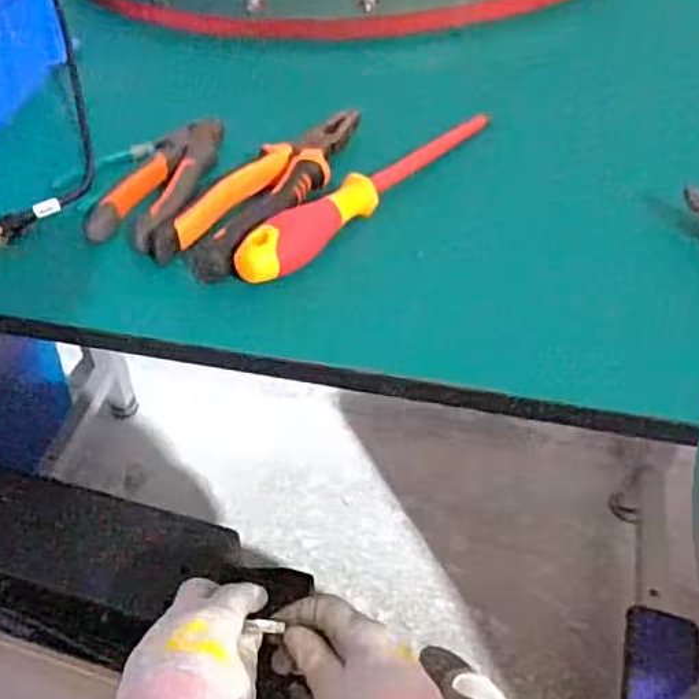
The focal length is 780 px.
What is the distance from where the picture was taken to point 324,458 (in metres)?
1.32

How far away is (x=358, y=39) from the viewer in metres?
0.75

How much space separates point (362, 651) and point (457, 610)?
0.74 metres

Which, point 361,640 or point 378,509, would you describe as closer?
point 361,640

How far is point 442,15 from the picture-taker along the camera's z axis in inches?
28.95

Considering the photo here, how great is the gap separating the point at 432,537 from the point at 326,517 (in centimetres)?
17.8

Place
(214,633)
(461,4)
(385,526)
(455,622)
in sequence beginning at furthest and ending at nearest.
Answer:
(385,526) > (455,622) > (461,4) > (214,633)

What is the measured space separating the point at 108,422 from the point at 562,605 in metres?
0.79

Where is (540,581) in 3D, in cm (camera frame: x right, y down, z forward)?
(28.3, 35.4, 121.3)

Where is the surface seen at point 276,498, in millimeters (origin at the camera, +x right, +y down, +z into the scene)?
(-124, 247, 1273)

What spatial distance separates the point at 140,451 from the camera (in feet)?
4.31

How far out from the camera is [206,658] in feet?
1.25

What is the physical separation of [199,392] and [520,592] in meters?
0.62

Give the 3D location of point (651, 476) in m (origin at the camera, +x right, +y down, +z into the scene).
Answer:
(0.419, 0.183, 1.166)

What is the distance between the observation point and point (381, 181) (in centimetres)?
53.6

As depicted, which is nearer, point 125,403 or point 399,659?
point 399,659

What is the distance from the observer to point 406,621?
1.10 metres

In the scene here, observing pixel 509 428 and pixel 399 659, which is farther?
pixel 509 428

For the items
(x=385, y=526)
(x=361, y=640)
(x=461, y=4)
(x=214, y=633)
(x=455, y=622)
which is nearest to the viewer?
(x=214, y=633)

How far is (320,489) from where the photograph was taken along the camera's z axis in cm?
128.0

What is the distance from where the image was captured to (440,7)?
727 millimetres

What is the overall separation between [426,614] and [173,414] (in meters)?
0.55

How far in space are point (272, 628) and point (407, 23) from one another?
0.55 m
